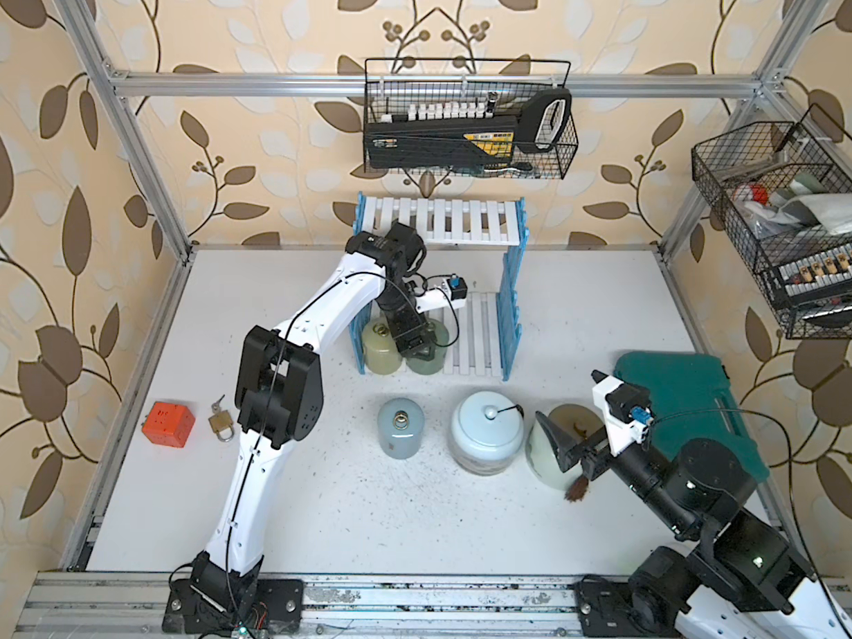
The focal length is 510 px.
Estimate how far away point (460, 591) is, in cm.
77.2
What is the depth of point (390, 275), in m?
0.717
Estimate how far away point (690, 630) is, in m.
0.625
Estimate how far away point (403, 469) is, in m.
0.893
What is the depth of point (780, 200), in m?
0.789
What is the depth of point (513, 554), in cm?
80.6
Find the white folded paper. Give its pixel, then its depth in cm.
(841, 213), 64.7 cm
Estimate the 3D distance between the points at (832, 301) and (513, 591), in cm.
62.9
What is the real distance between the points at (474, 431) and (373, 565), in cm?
26.1
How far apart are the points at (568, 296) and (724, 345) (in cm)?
32.9
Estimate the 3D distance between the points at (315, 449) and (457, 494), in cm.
26.3
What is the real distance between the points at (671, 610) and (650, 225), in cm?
85.6
